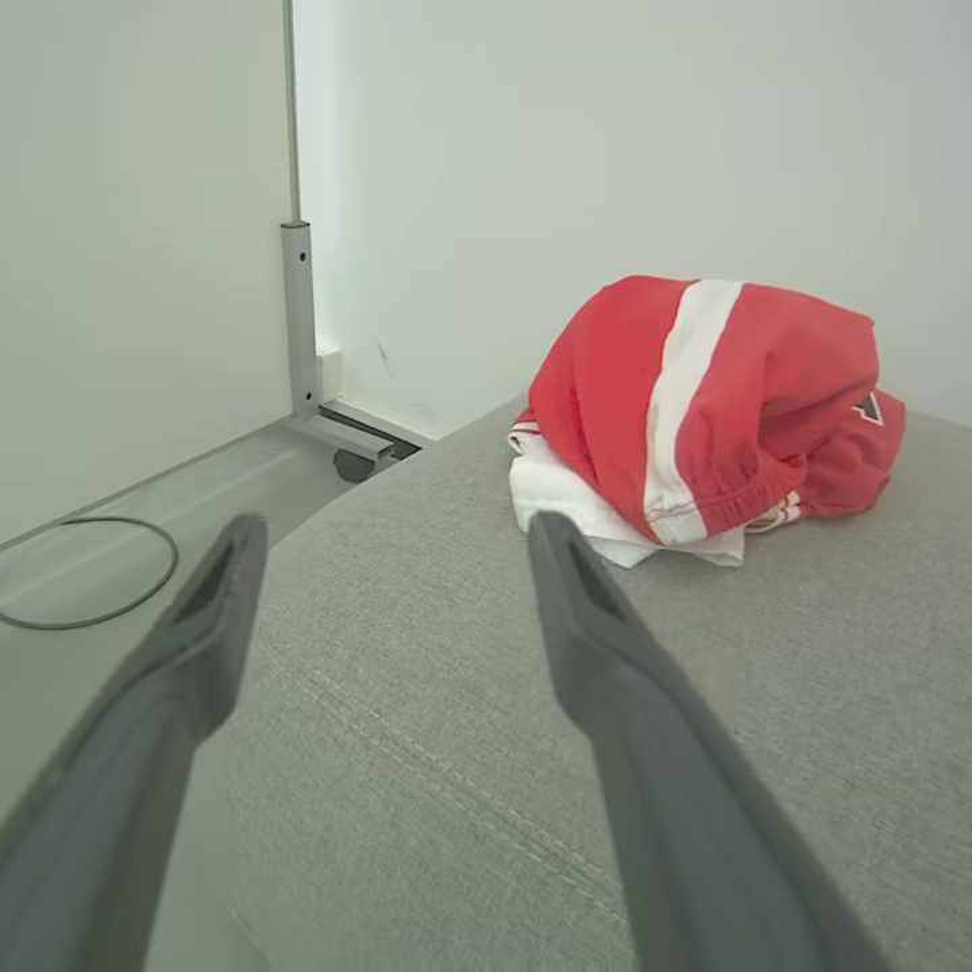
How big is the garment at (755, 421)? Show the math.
Real size ≈ 20.6 cm
Endpoints: (517, 421), (903, 421)
Size in the image = 903 - 517 = 386 px
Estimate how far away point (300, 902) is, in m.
0.28
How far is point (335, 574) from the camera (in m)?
0.34
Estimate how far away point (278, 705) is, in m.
0.30
